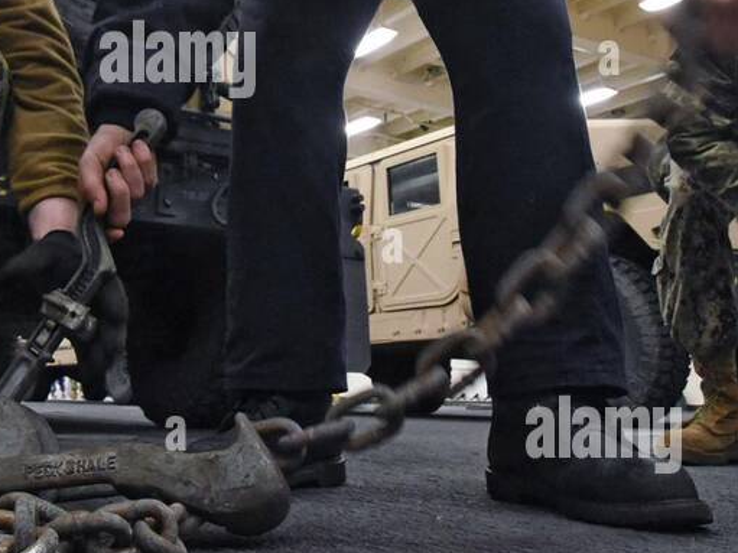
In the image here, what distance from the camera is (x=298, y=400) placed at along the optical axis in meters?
1.43

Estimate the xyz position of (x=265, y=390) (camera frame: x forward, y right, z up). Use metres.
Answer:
(1.41, -0.17, -0.17)

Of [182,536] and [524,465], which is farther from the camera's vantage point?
[524,465]

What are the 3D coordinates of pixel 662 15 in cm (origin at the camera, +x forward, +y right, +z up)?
(95, 29, 27)

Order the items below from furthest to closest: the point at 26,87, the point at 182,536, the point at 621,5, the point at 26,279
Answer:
the point at 621,5
the point at 26,87
the point at 26,279
the point at 182,536

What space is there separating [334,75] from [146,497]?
32.0 inches

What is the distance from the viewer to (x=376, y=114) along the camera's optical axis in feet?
38.6

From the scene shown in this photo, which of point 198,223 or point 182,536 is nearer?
point 182,536

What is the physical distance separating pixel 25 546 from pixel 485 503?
0.85 m

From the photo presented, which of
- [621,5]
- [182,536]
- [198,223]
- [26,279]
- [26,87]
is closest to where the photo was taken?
[182,536]

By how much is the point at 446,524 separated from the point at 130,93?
0.73 m

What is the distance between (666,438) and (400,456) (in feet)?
2.26

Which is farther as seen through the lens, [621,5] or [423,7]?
[621,5]

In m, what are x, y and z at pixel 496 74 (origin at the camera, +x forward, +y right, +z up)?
(1.41, 0.19, 0.31)

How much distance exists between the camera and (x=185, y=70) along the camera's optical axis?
54.5 inches

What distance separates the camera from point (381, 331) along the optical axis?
5427mm

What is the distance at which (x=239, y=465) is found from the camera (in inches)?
37.9

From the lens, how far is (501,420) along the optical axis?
4.69ft

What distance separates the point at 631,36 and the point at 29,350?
32.3ft

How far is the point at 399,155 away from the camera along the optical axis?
5.33 meters

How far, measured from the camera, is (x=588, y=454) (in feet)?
4.32

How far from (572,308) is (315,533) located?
49 centimetres

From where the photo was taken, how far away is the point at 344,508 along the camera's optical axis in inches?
52.3
